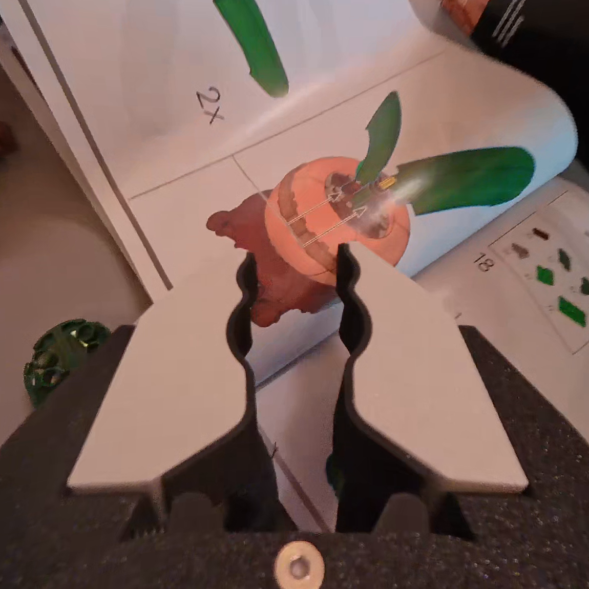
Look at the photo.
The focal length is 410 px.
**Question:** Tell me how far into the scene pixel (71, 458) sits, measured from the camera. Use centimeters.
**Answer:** Approximately 6.7 centimeters.

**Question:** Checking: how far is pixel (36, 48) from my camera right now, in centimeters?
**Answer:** Approximately 13.7 centimeters.

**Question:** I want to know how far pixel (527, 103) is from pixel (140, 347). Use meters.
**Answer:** Approximately 0.183 meters.

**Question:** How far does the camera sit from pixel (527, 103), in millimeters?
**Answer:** Approximately 173 millimeters.

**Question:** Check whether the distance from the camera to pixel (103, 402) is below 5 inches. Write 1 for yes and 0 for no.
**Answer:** 1

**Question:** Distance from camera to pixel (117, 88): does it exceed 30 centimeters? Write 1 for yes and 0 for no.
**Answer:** 0

